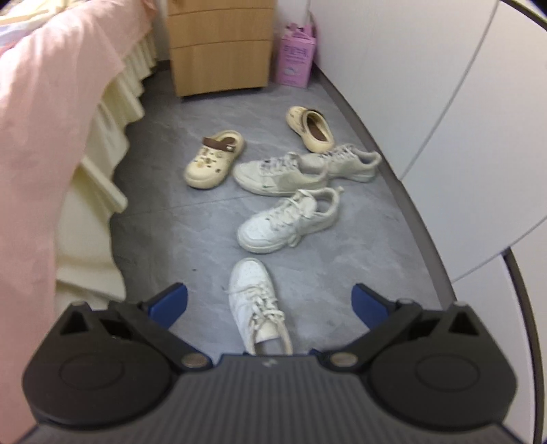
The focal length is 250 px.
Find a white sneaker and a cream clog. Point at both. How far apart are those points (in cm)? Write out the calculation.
White sneaker: at (254, 301), depth ≈ 51.5 cm
Cream clog: at (214, 158), depth ≈ 71.8 cm
Gap across the image ≈ 38.1 cm
Depth gap = 71.8 − 51.5 = 20.3 cm
Total distance = √(gap across the image² + depth gap²) = √(38.1² + 20.3²) = 43.2 cm
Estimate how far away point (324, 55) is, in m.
0.991
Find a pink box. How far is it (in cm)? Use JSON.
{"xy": [295, 56], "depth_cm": 96.5}
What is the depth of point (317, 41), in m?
1.017
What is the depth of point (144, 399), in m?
0.043
